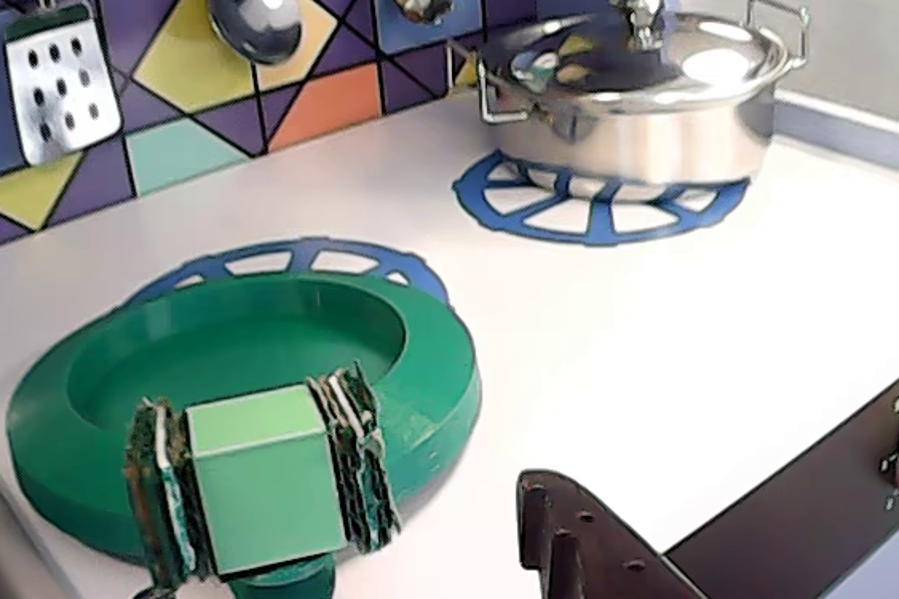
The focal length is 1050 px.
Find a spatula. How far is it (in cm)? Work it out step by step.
Pixel: (59, 72)
Endpoints: (4, 49), (96, 29)
Size in the image = sqrt((96 - 4)**2 + (49 - 29)**2) = 94 px
Real size ~ 3.3 cm
Depth = focal length * real size / size in the image = 1050 * 3.3 / 94 = 36.9 cm
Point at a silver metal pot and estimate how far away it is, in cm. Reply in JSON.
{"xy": [628, 90], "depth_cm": 33.3}
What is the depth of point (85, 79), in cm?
37.1
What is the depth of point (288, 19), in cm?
39.1
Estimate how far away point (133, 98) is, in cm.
39.7
